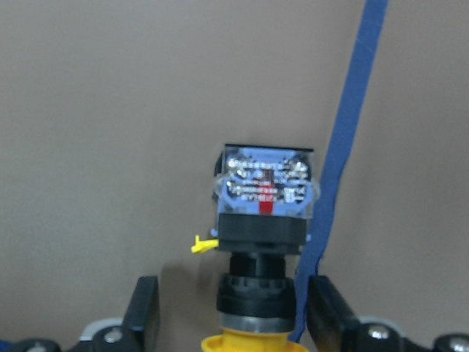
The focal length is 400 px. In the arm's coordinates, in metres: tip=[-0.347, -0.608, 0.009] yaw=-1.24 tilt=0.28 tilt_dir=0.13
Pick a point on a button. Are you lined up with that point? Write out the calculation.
Button: at (264, 212)
Spot straight below the gripper: (233, 298)
Gap right in the image ≈ 0.009 m
Gap up in the image ≈ 0.034 m
Image right, in the arm's axes = (cos(yaw), sin(yaw)) = (cos(-1.24), sin(-1.24)) = (0.325, -0.946)
Image up, in the arm's axes = (-sin(yaw), cos(yaw)) = (0.946, 0.325)
Move = gap right × image right + gap up × image up = 0.009 × (0.325, -0.946) + 0.034 × (0.946, 0.325) = (0.035, 0.003) m
Goal = tip + move = (-0.347, -0.608) + (0.035, 0.003) = (-0.312, -0.605) m
Length of the move = √(0.035² + 0.003²) = 0.035 m
Lined up (within 0.02 m)? 0.035 ≥ 0.02, so no
